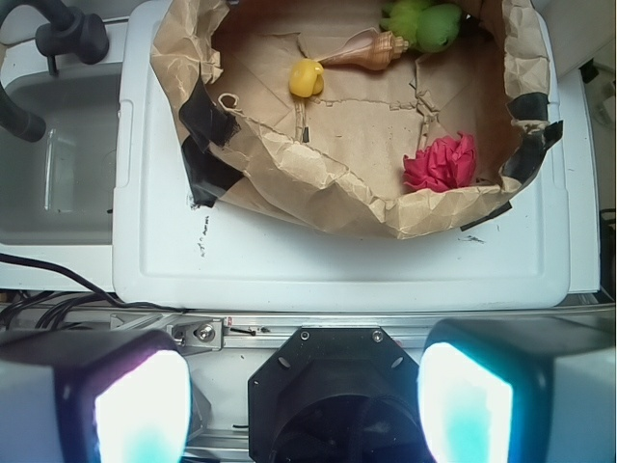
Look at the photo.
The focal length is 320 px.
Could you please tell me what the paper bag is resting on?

It is resting on a flat white surface that looks like a plastic lid or board beside a grey sink.

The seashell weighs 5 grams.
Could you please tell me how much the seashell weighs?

5 grams

How far off is point (564, 289) from point (214, 283) (inches)? Round it. Format: JSON

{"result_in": 12}

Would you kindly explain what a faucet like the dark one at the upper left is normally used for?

It is normally used to supply running water for washing or rinsing.

In the actual world, point (97, 125) is how far from the yellow duck near (306, 78) (inches)? Round it. Format: JSON

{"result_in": 8}

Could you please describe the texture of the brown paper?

The brown paper is crumpled and wrinkled, with visible creases and folds.

